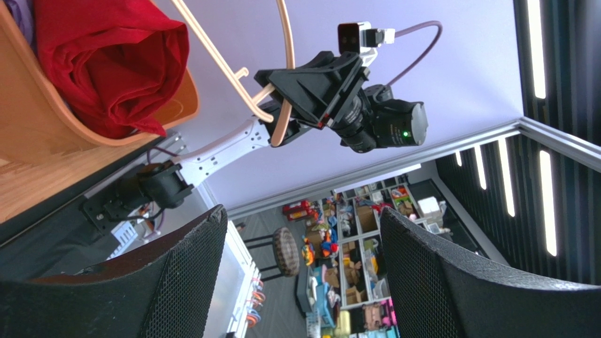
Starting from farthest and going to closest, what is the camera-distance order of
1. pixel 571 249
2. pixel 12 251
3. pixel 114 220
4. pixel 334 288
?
1. pixel 334 288
2. pixel 571 249
3. pixel 114 220
4. pixel 12 251

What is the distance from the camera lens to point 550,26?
2.246 m

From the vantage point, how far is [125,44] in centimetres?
43.6

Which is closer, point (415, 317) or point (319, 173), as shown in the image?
point (415, 317)

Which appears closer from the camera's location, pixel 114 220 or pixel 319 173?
pixel 114 220

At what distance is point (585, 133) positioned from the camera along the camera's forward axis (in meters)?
2.234

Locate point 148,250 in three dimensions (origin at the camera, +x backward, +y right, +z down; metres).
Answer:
(-0.091, -0.047, 0.024)

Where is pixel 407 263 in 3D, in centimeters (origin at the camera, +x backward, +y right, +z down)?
(-10.8, 3.6, 3.2)

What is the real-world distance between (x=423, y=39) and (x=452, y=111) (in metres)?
0.206

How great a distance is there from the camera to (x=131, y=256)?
0.086 m

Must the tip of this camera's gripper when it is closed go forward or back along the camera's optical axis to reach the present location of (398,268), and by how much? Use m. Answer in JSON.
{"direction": "back", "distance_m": 0.033}

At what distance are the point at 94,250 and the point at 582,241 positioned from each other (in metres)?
3.591

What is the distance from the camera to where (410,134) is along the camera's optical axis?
0.387m

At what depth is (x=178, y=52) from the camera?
400 millimetres

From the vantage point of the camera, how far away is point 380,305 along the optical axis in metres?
4.125

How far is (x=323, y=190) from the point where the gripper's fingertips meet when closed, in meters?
0.763

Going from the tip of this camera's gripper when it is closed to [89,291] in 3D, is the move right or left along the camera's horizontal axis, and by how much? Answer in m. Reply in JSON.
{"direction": "left", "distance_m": 0.038}

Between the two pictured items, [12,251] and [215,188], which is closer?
[12,251]

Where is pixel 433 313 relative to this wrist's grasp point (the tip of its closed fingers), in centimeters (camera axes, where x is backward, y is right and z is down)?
(6.3, 3.8, 2.1)

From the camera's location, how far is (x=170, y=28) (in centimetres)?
36.6

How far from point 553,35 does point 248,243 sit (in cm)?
274.0

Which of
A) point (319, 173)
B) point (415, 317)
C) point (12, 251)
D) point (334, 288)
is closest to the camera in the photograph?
point (415, 317)

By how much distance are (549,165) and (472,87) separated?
267.0cm

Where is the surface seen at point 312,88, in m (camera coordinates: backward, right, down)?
(-0.356, 0.008, -0.098)

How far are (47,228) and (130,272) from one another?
53.4 cm

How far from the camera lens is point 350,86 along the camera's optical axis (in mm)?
376

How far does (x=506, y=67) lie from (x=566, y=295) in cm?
90.3
